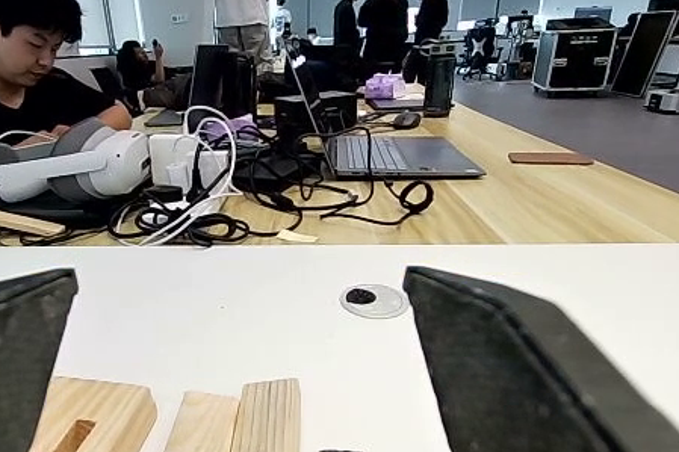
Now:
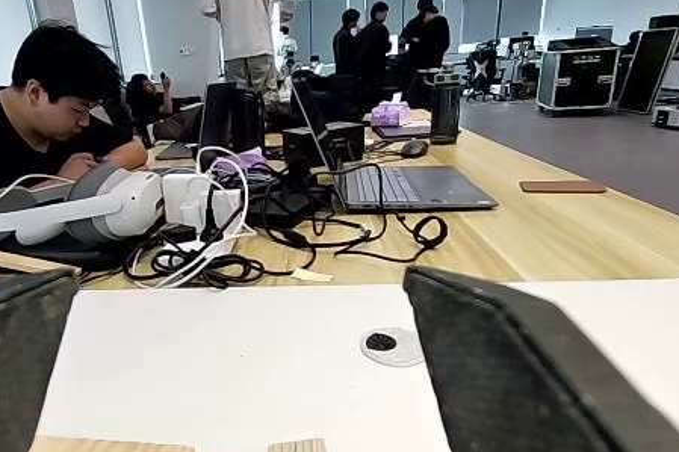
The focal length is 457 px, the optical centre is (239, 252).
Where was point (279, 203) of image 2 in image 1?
[267, 167]
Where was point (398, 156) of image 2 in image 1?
[390, 127]
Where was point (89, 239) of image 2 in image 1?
[74, 197]
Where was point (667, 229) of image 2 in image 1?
[650, 199]
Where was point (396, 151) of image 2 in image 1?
[389, 123]
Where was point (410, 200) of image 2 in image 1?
[399, 168]
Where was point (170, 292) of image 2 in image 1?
[153, 249]
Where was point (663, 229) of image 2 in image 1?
[645, 199]
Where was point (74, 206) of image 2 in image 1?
[57, 162]
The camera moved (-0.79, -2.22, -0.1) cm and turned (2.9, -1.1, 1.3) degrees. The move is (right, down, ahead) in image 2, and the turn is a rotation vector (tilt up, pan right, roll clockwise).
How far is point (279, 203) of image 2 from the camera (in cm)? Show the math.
Same point in image 1: (267, 167)
Lens distortion: small
With the camera's turn undone = (267, 167) rotated by (-2.9, 1.1, -1.3) degrees = (274, 190)
Parallax in y = 190 - 203 = -13 px
Pixels from centre = 190 - 252 = -62 px
Depth = (focal length * move down - pixels from centre * move ahead) / parallax = (457 * (-2.22) - (-62) * (-0.1)) / (-13) = (-1014.54 - 6.2) / (-13) = -1020.74 / (-13) = 78.5 cm
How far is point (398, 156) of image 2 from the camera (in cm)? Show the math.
Same point in image 1: (390, 127)
Lens distortion: small
With the camera's turn undone = (390, 127) rotated by (-2.9, 1.1, -1.3) degrees = (395, 147)
Parallax in y = 147 - 156 = -9 px, too small to triangulate
Estimated depth ~ 125.7 cm
